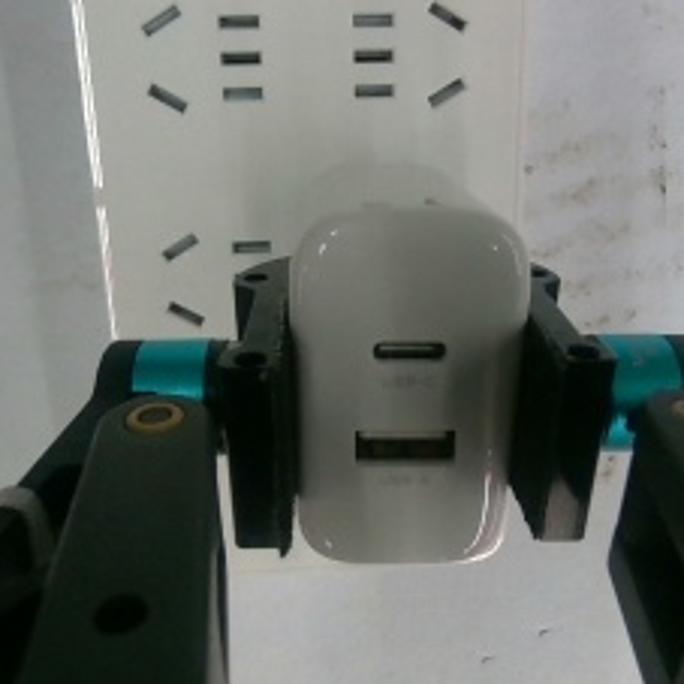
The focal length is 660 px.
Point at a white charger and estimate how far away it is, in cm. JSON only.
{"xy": [411, 269], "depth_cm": 8.7}
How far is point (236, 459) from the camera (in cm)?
8.2
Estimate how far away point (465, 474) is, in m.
0.096
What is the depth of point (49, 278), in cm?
16.1
